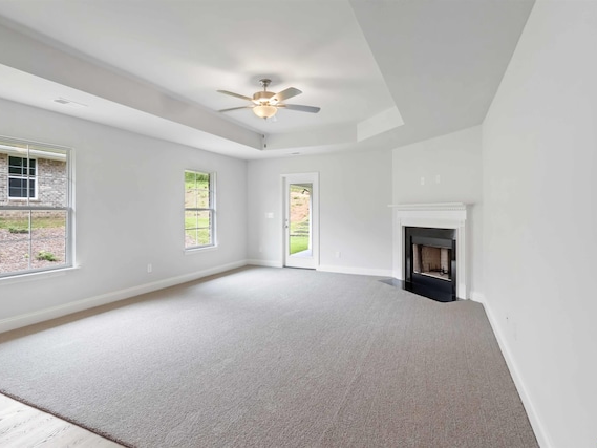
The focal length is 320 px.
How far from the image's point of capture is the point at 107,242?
440cm

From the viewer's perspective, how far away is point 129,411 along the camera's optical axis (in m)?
1.98

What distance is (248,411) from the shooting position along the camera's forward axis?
2003 millimetres

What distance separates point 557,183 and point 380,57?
1662 millimetres

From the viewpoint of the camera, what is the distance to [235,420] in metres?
1.92

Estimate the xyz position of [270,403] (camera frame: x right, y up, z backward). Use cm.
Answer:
(-19, -117, -209)

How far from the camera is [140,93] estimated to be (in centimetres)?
373

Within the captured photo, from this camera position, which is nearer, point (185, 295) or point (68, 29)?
point (68, 29)

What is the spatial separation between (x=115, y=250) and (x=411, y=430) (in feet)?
14.0

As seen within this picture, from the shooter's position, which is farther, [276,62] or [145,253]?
[145,253]

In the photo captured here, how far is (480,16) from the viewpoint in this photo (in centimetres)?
210

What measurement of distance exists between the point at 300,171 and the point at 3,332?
17.5 ft

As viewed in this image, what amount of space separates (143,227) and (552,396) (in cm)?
500

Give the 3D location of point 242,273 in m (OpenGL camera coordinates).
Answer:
(-1.13, -1.00, -6.49)

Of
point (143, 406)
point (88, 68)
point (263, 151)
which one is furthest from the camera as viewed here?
point (263, 151)

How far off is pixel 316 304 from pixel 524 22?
349 cm

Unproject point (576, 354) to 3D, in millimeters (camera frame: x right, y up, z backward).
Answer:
(1109, -520, -1326)

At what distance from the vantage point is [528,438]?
1.79 metres

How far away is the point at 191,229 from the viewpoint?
6032mm

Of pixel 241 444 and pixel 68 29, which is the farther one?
pixel 68 29

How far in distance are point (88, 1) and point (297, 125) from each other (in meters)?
3.61

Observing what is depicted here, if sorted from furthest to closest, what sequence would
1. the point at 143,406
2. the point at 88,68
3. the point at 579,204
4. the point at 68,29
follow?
the point at 88,68, the point at 68,29, the point at 143,406, the point at 579,204

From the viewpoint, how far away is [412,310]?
4.10 m
